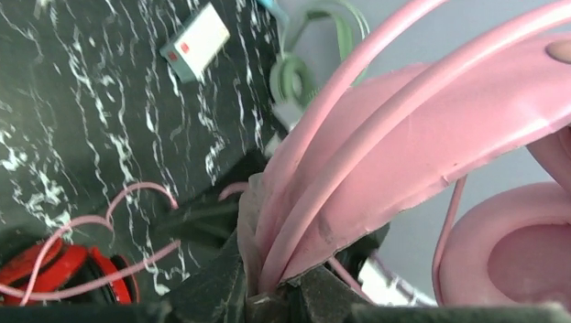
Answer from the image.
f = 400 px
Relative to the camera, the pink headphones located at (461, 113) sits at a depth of 9.7 cm.
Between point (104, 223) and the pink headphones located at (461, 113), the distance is 47.8 cm.
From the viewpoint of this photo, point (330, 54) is 76.5 cm away.
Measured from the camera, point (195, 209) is 36.1 cm away.
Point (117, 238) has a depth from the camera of 49.6 cm.
